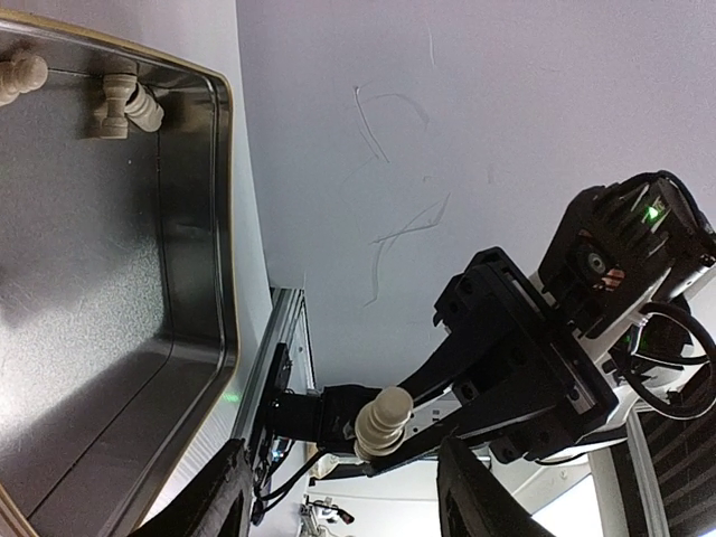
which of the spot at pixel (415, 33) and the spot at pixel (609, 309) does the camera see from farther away the spot at pixel (415, 33)
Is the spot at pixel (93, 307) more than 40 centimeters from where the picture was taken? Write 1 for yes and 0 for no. 0
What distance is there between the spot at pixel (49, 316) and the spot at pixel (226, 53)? about 26.4 centimeters
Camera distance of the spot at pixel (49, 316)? about 13.5 centimeters
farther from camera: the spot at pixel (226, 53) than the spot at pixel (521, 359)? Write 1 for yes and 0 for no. 1
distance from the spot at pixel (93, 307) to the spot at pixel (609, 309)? about 22.5 centimeters
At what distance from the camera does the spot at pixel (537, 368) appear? about 13.8 centimeters
